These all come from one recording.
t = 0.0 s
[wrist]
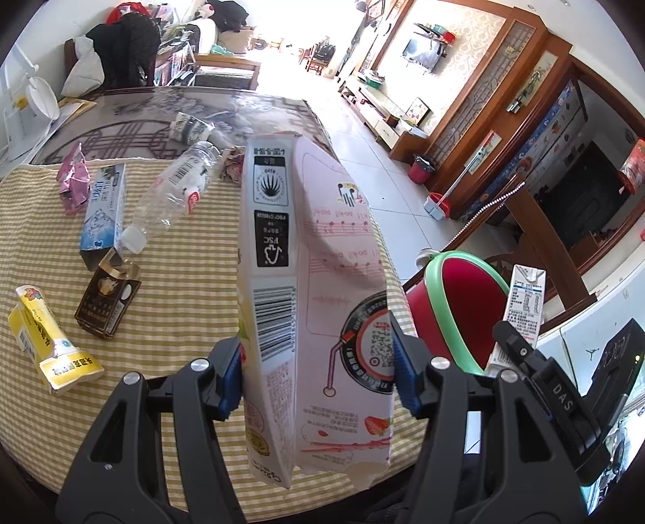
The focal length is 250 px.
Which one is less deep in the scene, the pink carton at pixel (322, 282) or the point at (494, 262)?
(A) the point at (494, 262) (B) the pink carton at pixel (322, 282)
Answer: B
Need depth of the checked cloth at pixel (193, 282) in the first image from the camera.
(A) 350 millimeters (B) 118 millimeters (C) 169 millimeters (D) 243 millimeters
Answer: D
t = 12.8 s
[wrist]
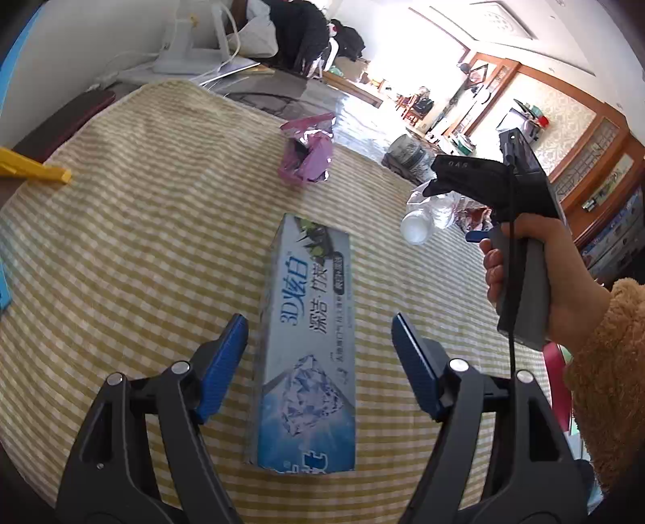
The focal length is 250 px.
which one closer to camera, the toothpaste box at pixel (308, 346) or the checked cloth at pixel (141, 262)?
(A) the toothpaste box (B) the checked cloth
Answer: A
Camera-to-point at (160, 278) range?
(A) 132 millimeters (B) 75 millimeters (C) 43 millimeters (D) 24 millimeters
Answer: A
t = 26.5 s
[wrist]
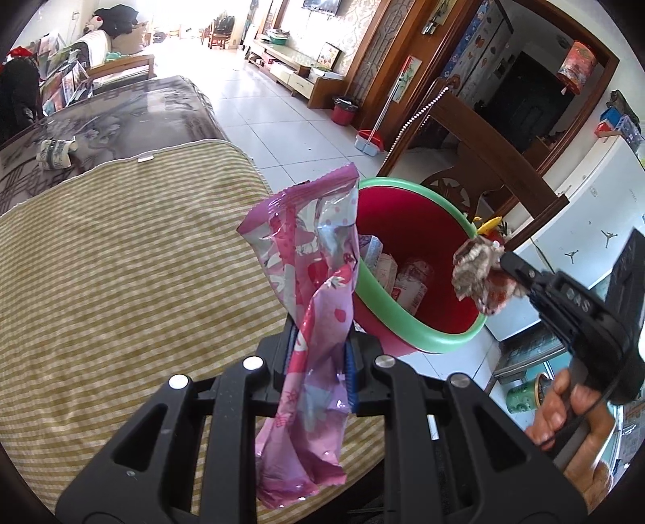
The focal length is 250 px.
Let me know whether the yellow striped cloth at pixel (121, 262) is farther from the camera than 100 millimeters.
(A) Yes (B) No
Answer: A
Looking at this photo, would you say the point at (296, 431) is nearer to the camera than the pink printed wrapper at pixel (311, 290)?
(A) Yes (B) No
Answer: A
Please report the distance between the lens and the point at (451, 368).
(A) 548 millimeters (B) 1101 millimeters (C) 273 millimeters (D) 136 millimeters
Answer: B
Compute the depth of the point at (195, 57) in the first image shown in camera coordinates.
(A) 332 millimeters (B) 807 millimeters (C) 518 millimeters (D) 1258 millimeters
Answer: D
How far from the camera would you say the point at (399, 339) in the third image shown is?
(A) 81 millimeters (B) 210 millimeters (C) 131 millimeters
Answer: B
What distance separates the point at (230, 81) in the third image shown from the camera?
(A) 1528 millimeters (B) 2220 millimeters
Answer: B
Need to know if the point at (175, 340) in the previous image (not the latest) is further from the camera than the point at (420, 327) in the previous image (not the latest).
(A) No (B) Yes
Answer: A
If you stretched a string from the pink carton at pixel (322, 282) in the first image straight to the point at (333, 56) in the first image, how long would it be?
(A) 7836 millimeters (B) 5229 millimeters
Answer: B
